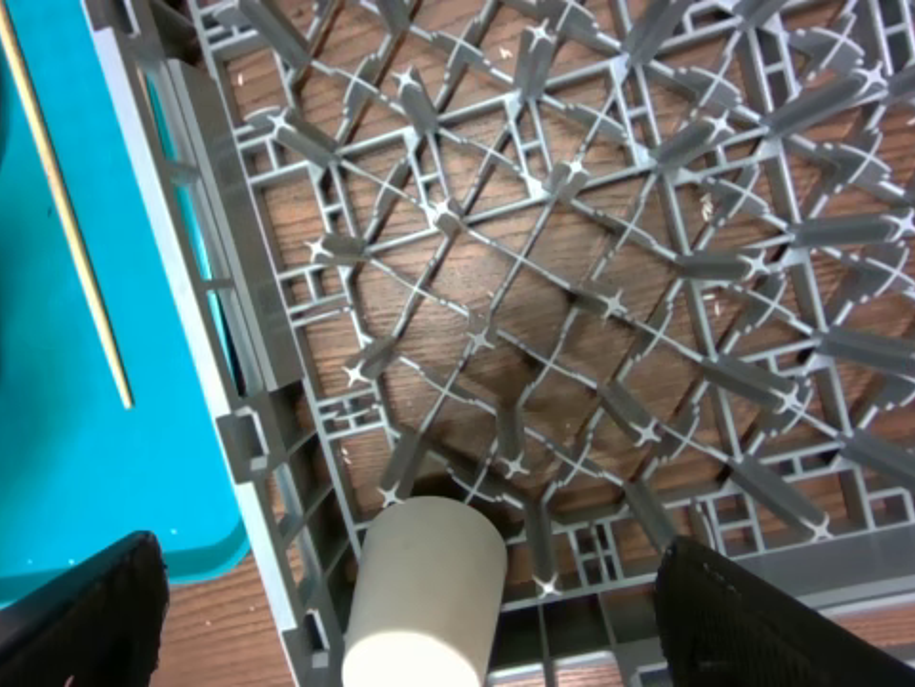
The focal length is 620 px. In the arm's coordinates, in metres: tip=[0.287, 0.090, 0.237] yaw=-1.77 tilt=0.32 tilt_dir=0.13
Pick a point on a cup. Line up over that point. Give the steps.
Cup: pixel (424, 621)
Where the gripper would land: (458, 352)
Gap right in the image: about -0.009 m
Gap up in the image: about -0.096 m
Image right, in the arm's axes = (cos(yaw), sin(yaw)) = (cos(-1.77), sin(-1.77)) = (-0.198, -0.980)
Image up, in the arm's axes = (-sin(yaw), cos(yaw)) = (0.980, -0.198)
Move = gap right * image right + gap up * image up = -0.009 * (-0.198, -0.980) + (-0.096) * (0.980, -0.198) = (-0.092, 0.028) m
Goal = tip + move = (0.287, 0.090) + (-0.092, 0.028) = (0.195, 0.118) m
Distance to move = sqrt((-0.092)^2 + 0.028^2) = 0.096 m
Lined up before the move (within 0.02 m)? 0.096 >= 0.02, so no
